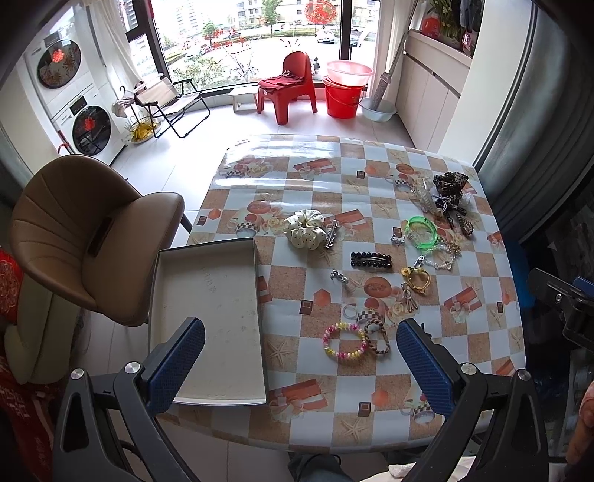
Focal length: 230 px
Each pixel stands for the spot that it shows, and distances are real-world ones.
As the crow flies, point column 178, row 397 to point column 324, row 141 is 70.2 centimetres.
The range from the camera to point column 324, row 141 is 59.2 centimetres.
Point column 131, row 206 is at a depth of 69.1 centimetres.
